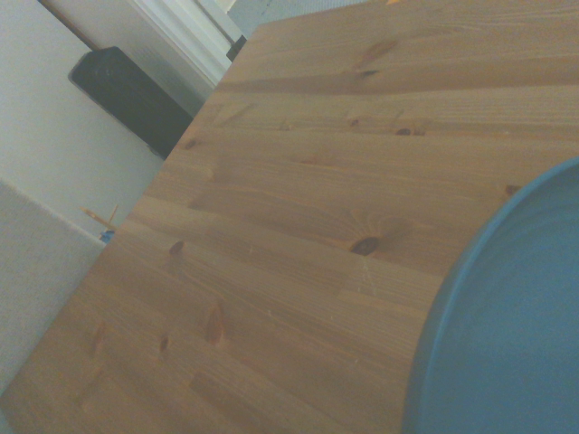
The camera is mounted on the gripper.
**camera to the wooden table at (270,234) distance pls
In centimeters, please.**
61.7 cm.

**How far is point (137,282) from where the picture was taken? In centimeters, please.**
73.0 cm.

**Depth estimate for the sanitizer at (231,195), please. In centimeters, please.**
I'd need a view that shows the sanitizer, and this one doesn't.

